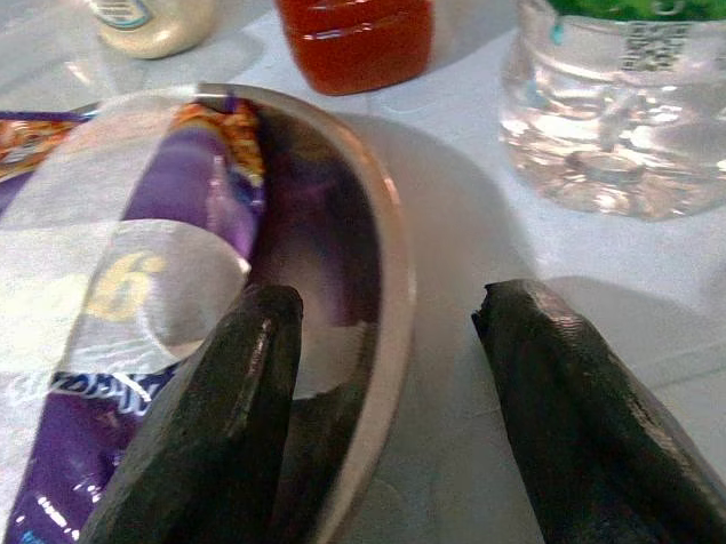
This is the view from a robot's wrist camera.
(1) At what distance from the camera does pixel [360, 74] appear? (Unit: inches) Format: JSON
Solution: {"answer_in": 6.2}
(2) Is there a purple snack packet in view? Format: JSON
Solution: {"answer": true}
